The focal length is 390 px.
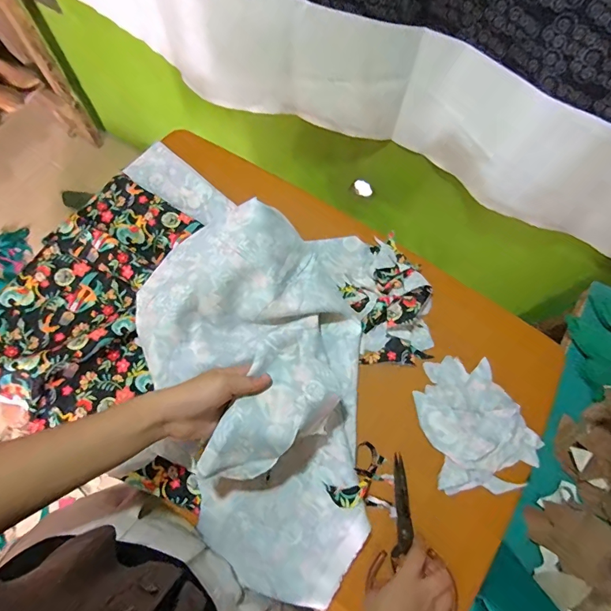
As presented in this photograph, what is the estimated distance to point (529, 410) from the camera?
22.80 inches

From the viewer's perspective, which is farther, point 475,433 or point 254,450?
point 475,433

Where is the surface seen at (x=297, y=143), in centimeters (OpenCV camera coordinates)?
(-2.0, -41.3, 101.0)

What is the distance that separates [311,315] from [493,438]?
0.298 m

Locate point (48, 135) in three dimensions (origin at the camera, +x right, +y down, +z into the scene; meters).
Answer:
(-0.945, -0.626, 1.456)

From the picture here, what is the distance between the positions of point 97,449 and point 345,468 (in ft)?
0.940

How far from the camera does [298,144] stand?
1.010 meters

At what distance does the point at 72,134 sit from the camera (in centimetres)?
146.0

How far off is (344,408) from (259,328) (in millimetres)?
162

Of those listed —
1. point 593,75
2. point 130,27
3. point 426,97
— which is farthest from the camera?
point 130,27

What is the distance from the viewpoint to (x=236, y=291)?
1.717 ft

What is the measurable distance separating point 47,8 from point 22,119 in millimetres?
519

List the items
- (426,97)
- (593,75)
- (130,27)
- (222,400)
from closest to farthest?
(222,400) → (593,75) → (426,97) → (130,27)

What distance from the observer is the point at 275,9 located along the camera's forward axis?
0.634 m

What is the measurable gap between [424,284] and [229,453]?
14.35 inches

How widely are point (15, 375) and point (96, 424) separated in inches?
8.59

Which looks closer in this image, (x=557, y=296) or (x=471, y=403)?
(x=471, y=403)

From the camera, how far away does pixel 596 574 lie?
0.559 m

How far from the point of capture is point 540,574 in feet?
1.821

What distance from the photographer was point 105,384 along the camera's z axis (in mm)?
529

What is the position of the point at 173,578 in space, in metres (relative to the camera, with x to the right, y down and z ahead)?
(-0.107, 0.223, 0.319)

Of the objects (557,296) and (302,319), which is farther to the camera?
(557,296)

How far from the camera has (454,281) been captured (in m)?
0.682
